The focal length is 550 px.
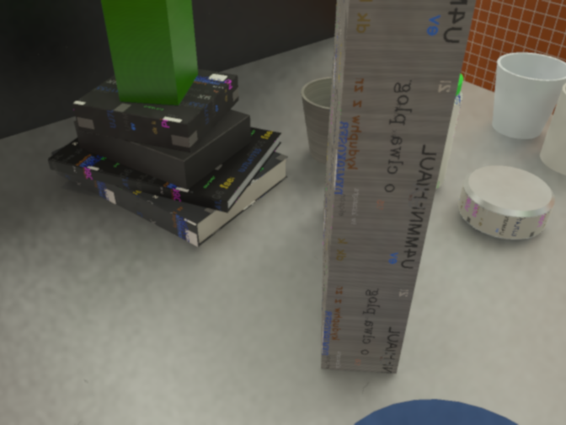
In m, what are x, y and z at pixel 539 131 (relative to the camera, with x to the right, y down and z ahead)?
(0.316, -0.099, 0.679)

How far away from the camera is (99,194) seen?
576mm

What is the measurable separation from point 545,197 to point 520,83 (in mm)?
176

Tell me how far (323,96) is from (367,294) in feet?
1.13

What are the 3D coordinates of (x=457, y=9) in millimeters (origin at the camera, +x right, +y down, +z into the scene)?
(78, -90, 245)

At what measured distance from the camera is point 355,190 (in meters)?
0.31

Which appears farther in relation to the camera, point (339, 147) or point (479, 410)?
point (479, 410)

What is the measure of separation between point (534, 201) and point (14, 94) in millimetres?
590

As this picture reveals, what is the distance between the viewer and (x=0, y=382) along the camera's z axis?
39.5 centimetres

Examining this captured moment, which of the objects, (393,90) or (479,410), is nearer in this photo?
(393,90)

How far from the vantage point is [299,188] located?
59.2cm

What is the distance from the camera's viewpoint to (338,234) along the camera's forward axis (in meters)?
0.33

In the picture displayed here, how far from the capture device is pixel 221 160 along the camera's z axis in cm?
55.1

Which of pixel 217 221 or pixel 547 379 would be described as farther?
pixel 217 221

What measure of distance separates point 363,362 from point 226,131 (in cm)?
26.4

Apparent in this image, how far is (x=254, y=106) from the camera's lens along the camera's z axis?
0.74 m

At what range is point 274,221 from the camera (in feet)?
1.79

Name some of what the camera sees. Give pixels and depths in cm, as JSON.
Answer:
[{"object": "box", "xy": [159, 118], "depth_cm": 49.8}, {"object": "cup", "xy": [526, 95], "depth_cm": 63.8}, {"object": "can", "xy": [505, 202], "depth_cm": 51.4}]
